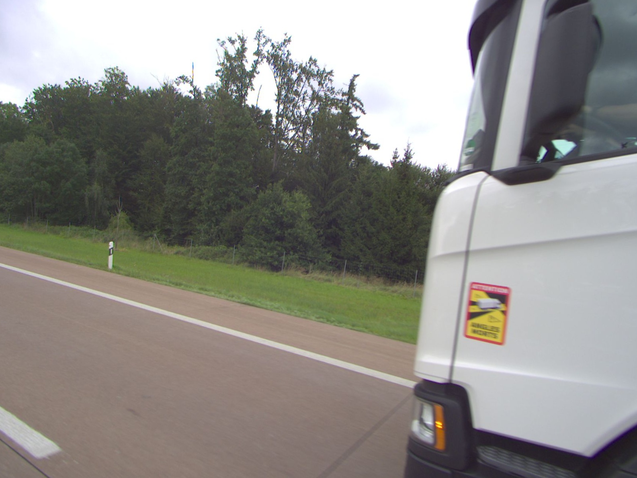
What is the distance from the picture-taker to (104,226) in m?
59.0

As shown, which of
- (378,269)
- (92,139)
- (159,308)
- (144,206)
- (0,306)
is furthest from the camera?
(92,139)

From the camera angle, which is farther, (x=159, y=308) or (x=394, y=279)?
(x=394, y=279)

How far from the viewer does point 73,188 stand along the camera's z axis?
56.6 m

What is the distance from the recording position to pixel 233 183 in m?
47.8

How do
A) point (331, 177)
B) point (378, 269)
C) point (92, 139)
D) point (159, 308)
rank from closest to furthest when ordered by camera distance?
point (159, 308), point (378, 269), point (331, 177), point (92, 139)

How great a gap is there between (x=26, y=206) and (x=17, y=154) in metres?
7.87

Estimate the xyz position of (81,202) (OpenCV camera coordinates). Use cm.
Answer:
(-3668, -542, 5904)

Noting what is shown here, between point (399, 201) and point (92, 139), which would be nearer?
point (399, 201)

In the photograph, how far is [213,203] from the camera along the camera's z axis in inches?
1804

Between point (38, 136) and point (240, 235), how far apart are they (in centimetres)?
5021

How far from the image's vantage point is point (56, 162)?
183ft

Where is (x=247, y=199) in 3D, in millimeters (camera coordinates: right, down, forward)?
(-8573, -4597, 47159)

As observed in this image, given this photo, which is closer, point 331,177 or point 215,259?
point 215,259

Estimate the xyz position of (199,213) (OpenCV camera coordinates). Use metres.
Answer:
(-15.07, -3.15, 49.09)

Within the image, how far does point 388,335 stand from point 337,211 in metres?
35.3

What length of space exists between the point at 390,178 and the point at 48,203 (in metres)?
48.9

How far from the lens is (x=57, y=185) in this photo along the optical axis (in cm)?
5870

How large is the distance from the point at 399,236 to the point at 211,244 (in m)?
21.1

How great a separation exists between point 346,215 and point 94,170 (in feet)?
160

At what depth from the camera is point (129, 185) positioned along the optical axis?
6234cm

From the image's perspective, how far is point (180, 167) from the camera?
51.1 metres

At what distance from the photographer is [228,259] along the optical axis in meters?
37.8
